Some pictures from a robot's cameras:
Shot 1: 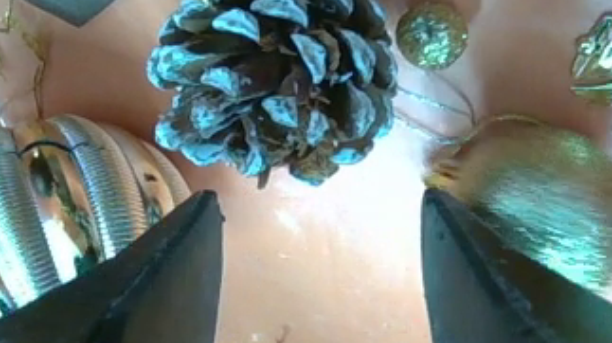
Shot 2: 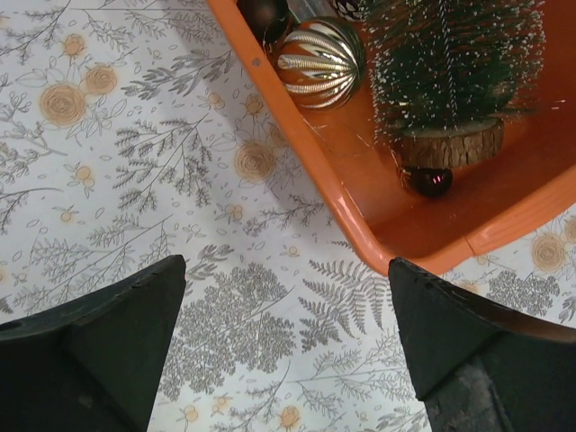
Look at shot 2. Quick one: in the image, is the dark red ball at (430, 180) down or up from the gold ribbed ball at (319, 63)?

Down

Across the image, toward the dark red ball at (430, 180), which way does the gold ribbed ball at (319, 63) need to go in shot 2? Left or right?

Right

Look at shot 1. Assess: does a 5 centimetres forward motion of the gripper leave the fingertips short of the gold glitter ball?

No

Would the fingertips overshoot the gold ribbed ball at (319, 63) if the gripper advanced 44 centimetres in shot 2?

Yes

